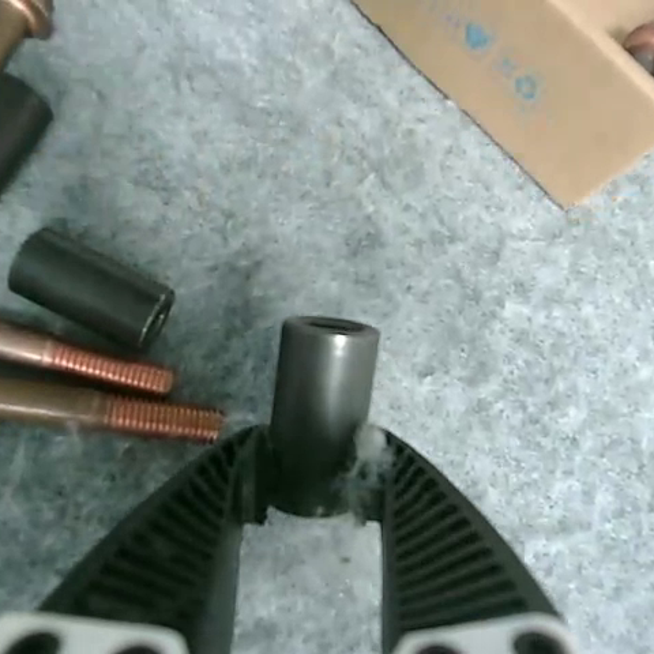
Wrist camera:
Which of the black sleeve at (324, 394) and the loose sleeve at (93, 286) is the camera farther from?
the loose sleeve
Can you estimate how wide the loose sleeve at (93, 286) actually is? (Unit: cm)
1.7cm
